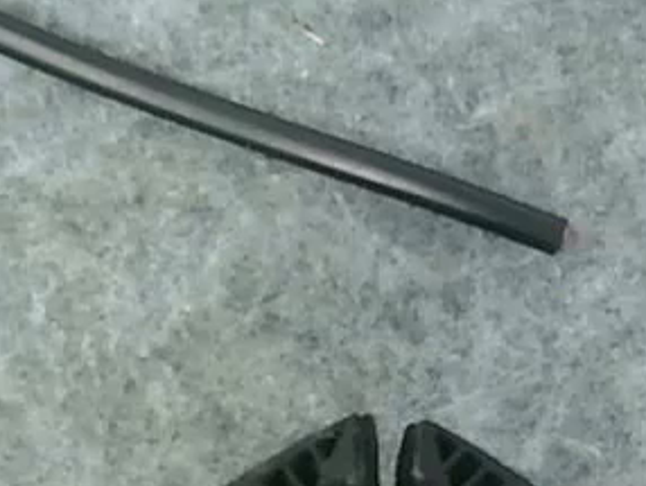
Question: Can you measure pixel (495, 236) to pixel (193, 7) in centimetres? Reply in plain English.
Answer: distance from pixel (495, 236) to pixel (193, 7) is roughly 5.2 cm

Question: distance camera pixel (206, 111)
Answer in centimetres. Reply in plain English.
Answer: Pixel (206, 111) has a depth from the camera of 14.1 cm.

Question: Measure the straight-line distance from pixel (206, 111) to pixel (601, 276). Answer in centimetres. Reply in plain English.
Answer: Between pixel (206, 111) and pixel (601, 276), the distance is 5.8 cm.

Question: From where this photo was taken, how far away is pixel (193, 7) in centimetres? Reply in plain English.
Answer: The camera sees pixel (193, 7) at a depth of 14.3 cm.

Question: If you stretched a string from pixel (556, 55) straight to pixel (147, 227), how long would it be in centimetres? Reply in plain English.
Answer: As the crow flies, pixel (556, 55) to pixel (147, 227) is 6.1 cm.

Question: How much distance separates the camera from pixel (556, 55) in centimetres? Reply in plain English.
Answer: The depth at pixel (556, 55) is 14.2 cm.

Question: What distance separates pixel (147, 227) from the camera in centimetres? Reply in plain English.
Answer: The camera sees pixel (147, 227) at a depth of 14.0 cm.

